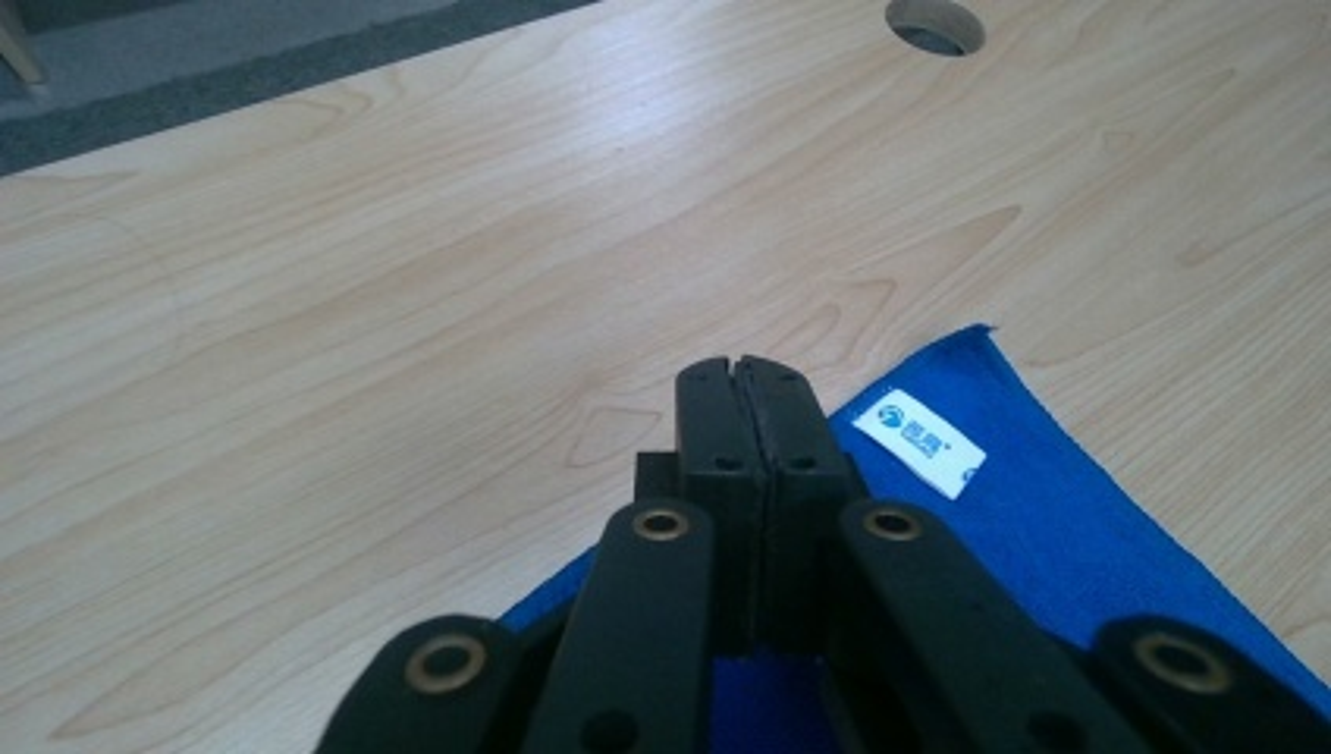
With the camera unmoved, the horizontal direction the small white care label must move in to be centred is left.
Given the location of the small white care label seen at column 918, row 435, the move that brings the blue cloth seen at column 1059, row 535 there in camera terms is 3.6 centimeters to the left, 2.8 centimeters up and 1.2 centimeters forward.
